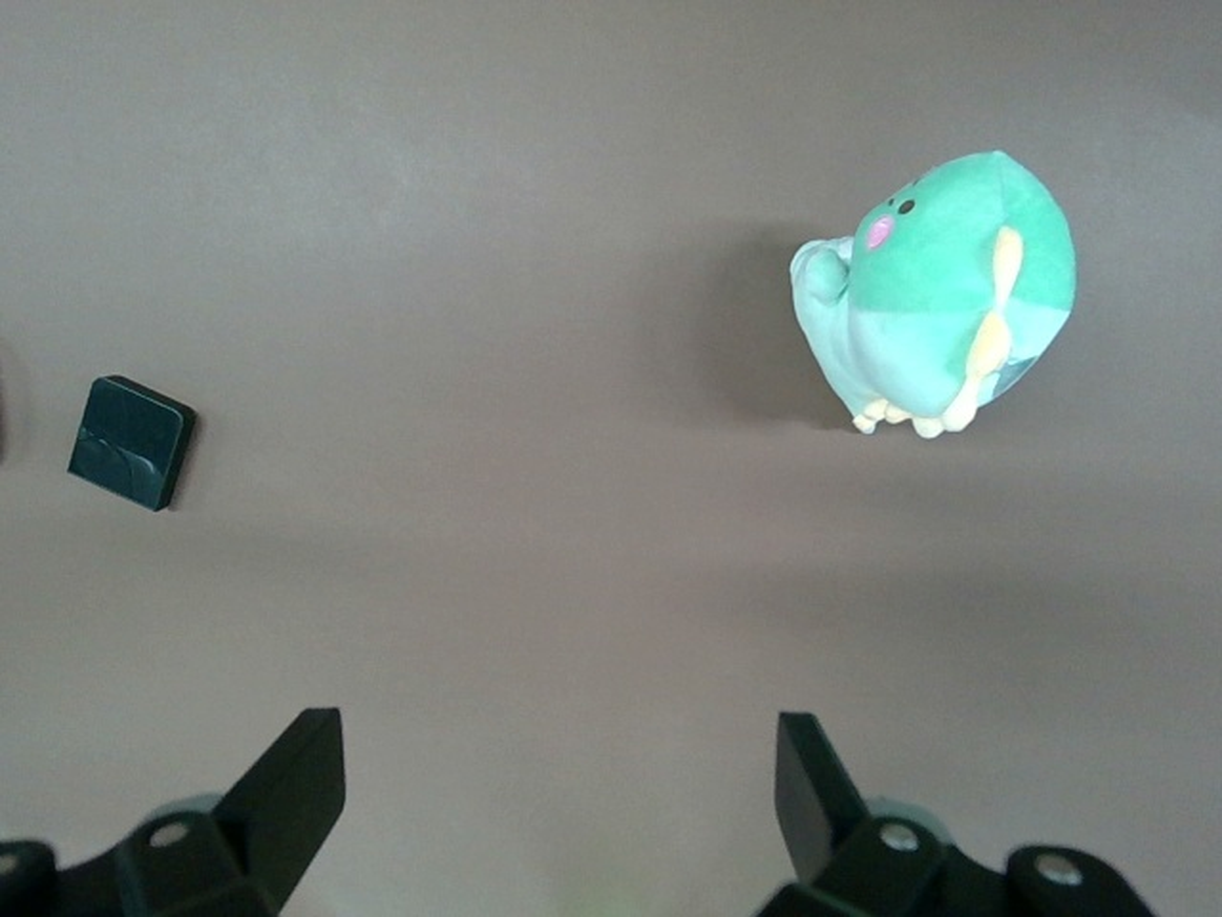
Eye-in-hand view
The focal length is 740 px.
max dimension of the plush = 16.3 centimetres
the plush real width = 11.0 centimetres
